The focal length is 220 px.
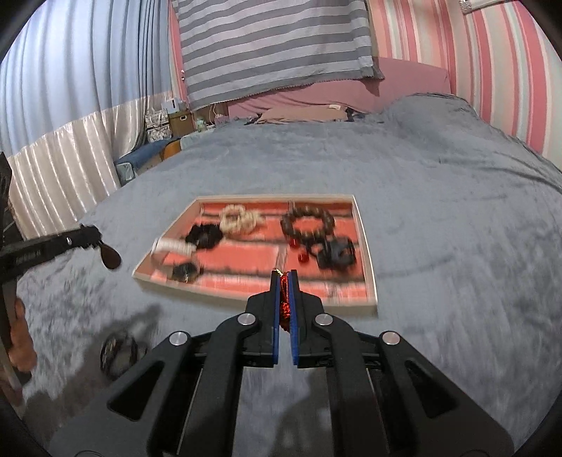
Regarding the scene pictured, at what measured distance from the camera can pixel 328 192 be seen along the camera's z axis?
479mm

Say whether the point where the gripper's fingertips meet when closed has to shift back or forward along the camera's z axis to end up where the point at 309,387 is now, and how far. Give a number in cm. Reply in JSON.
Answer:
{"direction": "forward", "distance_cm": 3.3}

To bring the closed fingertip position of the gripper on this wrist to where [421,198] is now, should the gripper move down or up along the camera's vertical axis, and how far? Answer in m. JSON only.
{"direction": "up", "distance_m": 0.093}

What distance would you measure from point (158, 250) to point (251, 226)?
0.16 m

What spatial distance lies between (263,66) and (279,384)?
1930mm

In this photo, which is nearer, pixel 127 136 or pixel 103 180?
pixel 103 180

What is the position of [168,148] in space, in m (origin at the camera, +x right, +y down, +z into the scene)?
(-1.055, -0.702, 1.750)

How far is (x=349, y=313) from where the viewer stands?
21.6 cm

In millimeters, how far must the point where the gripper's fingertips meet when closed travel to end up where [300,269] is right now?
172

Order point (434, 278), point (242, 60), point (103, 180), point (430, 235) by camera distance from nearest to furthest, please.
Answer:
point (434, 278) → point (430, 235) → point (103, 180) → point (242, 60)

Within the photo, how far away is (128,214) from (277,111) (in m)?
1.38

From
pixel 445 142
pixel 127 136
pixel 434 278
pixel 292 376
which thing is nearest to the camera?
pixel 292 376

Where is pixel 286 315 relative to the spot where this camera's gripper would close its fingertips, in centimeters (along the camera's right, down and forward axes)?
(0.1, 0.8, -3.0)

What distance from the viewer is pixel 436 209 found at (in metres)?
0.37

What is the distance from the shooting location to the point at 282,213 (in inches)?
16.51

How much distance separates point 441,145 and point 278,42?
4.933 ft

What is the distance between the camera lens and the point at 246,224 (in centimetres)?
36.7

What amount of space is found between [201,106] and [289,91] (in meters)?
0.86

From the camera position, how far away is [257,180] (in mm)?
577

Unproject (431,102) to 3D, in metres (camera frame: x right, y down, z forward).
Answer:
(1.004, -0.808, 1.024)

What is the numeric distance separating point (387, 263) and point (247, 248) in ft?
0.71

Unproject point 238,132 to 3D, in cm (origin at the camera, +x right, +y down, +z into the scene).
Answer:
(-26.3, -55.4, 122.2)

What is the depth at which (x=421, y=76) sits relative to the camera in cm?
117.3

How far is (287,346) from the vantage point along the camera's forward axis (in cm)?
20.3

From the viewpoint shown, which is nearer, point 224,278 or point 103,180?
point 224,278

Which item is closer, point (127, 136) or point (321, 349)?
point (321, 349)

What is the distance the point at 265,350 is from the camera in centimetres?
6.6
